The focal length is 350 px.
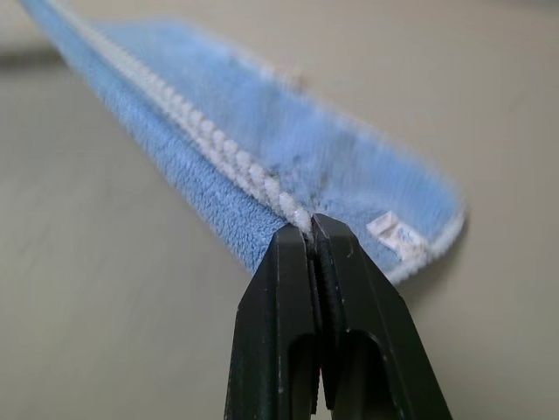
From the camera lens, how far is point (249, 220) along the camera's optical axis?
0.349 ft

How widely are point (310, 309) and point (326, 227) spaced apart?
26 mm

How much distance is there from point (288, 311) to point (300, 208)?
0.129ft

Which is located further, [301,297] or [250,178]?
[250,178]

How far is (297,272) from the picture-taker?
2.68 inches

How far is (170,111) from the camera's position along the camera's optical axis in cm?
13.6

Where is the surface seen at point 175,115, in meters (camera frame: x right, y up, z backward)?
(-0.039, 0.037, -0.134)

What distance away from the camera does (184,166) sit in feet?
0.401

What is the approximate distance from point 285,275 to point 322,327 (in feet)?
0.039

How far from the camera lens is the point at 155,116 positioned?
13.8cm

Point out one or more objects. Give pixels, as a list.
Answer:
- small white tag (392, 234)

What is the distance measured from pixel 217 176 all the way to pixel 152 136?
0.036 meters

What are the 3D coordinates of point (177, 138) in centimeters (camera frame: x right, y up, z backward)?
(-3.6, 2.6, -12.8)

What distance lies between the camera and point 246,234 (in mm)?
105

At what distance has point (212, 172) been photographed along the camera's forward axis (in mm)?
119

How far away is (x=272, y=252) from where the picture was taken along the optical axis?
76 mm
